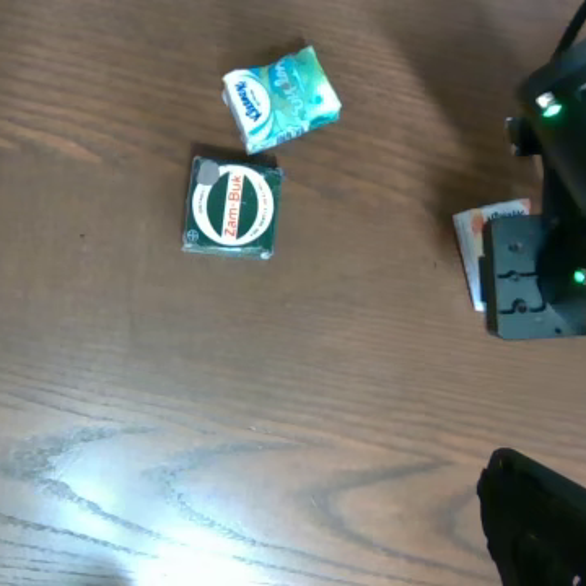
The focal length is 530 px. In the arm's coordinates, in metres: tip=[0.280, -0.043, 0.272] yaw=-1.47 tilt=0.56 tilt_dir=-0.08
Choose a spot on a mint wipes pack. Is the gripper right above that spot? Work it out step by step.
Mint wipes pack: at (279, 96)
Going straight down, the gripper lands at: (173, 378)
Gap right in the picture: about 0.066 m
Gap up in the picture: about 0.192 m
Picture right, in the arm's axes = (cos(yaw), sin(yaw)) = (cos(-1.47), sin(-1.47)) = (0.101, -0.995)
Picture up, in the arm's axes = (-sin(yaw), cos(yaw)) = (0.995, 0.101)
Move = gap right * picture right + gap up * picture up = 0.066 * (0.101, -0.995) + 0.192 * (0.995, 0.101) = (0.198, -0.046) m
Goal = tip + move = (0.280, -0.043) + (0.198, -0.046) = (0.478, -0.089) m
Distance to move = sqrt(0.198^2 + (-0.046)^2) = 0.203 m
Lined up (within 0.02 m)? 0.203 >= 0.02, so no
